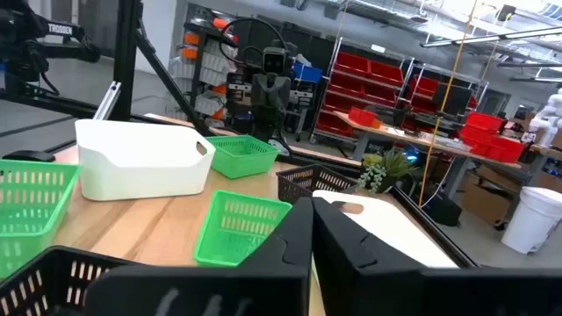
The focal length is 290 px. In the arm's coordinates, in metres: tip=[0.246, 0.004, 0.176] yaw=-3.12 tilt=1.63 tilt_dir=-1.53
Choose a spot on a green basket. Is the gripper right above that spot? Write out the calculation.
Green basket: at (244, 216)
Going straight down, the gripper lands: below the picture
Gap right in the picture ~ -0.027 m
Gap up in the picture ~ 0.261 m
Picture right, in the arm's axes = (cos(yaw), sin(yaw)) = (cos(-3.12), sin(-3.12)) = (-1.000, -0.022)
Picture up, in the arm's axes = (-sin(yaw), cos(yaw)) = (0.022, -1.000)
Move = gap right * picture right + gap up * picture up = -0.027 * (-1.000, -0.022) + 0.261 * (0.022, -1.000) = (0.033, -0.260) m
Goal = tip + move = (0.246, 0.004) + (0.033, -0.260) = (0.279, -0.256) m
Length of the move = sqrt(0.033**2 + (-0.260)**2) = 0.262 m
Lined up (within 0.02 m)? 0.262 >= 0.02, so no
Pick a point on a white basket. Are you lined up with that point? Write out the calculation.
White basket: at (129, 166)
Going straight down, the gripper lands: below the picture
Gap right in the picture ~ -0.196 m
Gap up in the picture ~ 0.271 m
Picture right, in the arm's axes = (cos(yaw), sin(yaw)) = (cos(-3.12), sin(-3.12)) = (-1.000, -0.022)
Picture up, in the arm's axes = (-sin(yaw), cos(yaw)) = (0.022, -1.000)
Move = gap right * picture right + gap up * picture up = -0.196 * (-1.000, -0.022) + 0.271 * (0.022, -1.000) = (0.202, -0.267) m
Goal = tip + move = (0.246, 0.004) + (0.202, -0.267) = (0.448, -0.263) m
Length of the move = sqrt(0.202**2 + (-0.267)**2) = 0.335 m
Lined up (within 0.02 m)? 0.335 >= 0.02, so no
